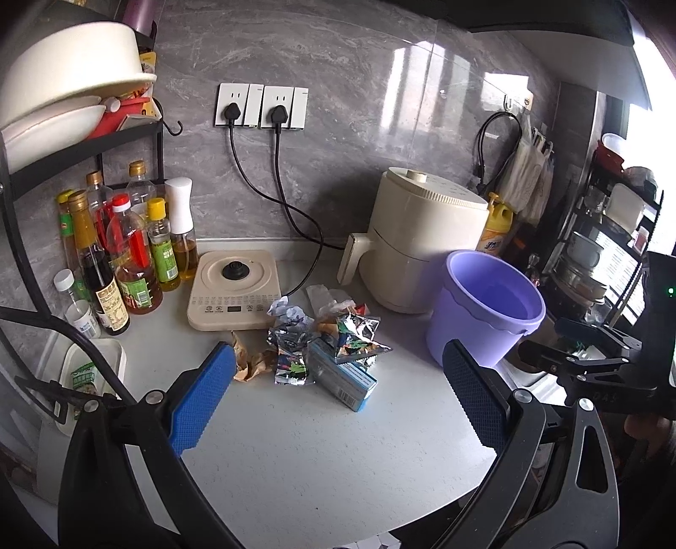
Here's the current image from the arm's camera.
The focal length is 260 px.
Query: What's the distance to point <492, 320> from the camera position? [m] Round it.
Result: 0.30 m.
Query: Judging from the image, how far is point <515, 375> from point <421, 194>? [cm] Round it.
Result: 40 cm.
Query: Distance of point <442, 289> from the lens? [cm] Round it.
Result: 40 cm.
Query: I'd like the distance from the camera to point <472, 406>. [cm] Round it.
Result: 8 cm.
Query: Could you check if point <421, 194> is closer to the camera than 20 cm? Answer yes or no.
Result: No.
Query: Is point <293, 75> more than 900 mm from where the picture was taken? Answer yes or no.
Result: No.
